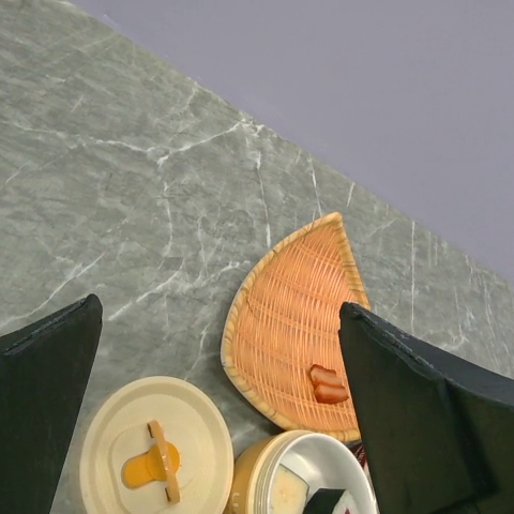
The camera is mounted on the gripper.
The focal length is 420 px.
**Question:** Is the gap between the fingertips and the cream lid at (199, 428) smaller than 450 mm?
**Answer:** Yes

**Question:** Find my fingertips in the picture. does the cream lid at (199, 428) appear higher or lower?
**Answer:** Lower

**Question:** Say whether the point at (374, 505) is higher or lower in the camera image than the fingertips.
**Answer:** Lower

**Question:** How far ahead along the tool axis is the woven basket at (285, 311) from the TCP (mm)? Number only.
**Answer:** 151

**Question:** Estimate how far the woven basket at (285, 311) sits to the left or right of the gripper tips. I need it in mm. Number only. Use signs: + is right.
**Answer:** +55

